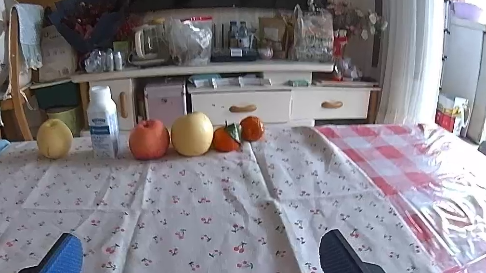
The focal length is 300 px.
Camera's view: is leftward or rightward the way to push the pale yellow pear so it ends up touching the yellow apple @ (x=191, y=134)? Rightward.
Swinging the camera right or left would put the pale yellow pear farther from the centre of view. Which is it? Right.
